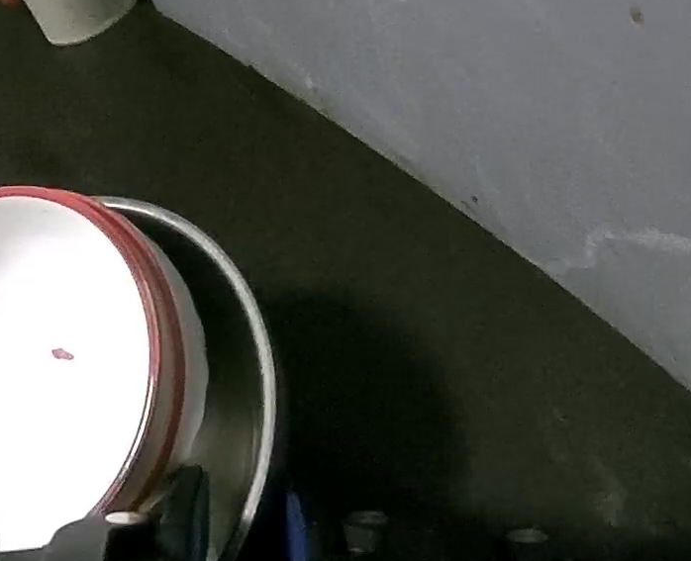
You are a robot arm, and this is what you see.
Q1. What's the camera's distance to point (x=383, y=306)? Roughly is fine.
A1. 254 mm

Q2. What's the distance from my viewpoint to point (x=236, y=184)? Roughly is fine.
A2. 308 mm

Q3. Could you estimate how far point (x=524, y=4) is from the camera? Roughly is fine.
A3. 178 mm

